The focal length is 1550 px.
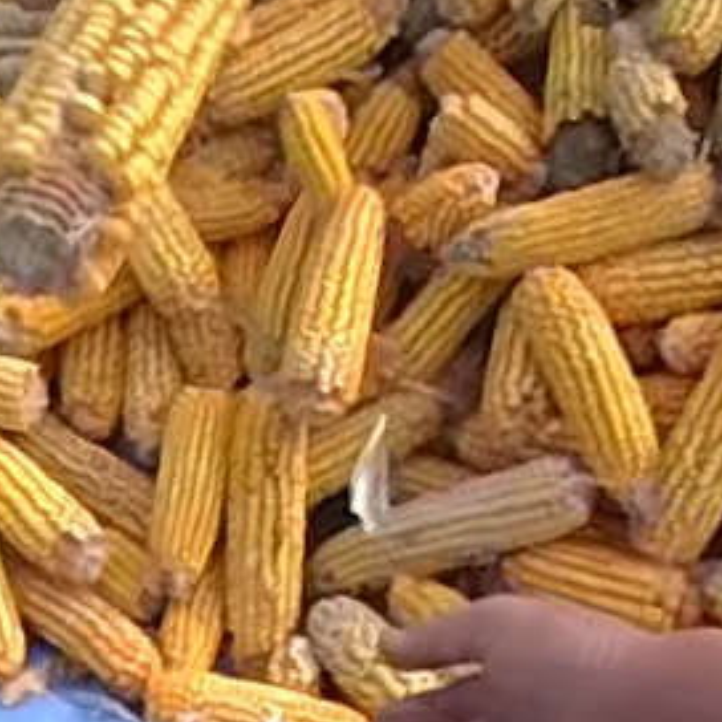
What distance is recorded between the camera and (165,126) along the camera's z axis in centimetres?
42.8

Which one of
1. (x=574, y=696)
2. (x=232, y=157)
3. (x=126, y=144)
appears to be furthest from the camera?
(x=232, y=157)

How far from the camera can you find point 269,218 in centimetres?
114.6

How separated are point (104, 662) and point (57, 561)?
7.4 centimetres

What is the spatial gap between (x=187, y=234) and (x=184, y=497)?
0.18m

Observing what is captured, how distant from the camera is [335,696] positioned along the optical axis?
1.02 meters

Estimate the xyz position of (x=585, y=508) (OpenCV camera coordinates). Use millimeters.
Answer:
(141, 94, 1008)

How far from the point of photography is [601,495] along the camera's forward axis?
3.286 ft

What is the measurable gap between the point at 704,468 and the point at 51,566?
42.8 cm

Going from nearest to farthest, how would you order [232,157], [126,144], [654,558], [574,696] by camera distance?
[126,144] < [574,696] < [654,558] < [232,157]

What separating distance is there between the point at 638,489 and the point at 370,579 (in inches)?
7.46

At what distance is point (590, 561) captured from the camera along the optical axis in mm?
1025

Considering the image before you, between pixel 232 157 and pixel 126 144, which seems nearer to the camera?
pixel 126 144

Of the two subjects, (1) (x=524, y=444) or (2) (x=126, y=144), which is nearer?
(2) (x=126, y=144)

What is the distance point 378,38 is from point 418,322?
219 millimetres

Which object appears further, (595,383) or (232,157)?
(232,157)

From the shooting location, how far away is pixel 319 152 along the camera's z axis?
1.08 m

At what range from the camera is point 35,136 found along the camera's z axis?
0.39 m

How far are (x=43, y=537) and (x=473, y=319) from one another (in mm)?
334

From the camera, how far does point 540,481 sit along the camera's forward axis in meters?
1.01

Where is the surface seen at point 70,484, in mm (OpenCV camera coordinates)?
(-203, 86, 1068)

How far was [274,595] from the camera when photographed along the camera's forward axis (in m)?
1.03

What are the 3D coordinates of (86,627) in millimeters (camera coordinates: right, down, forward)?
(-182, 177, 1017)
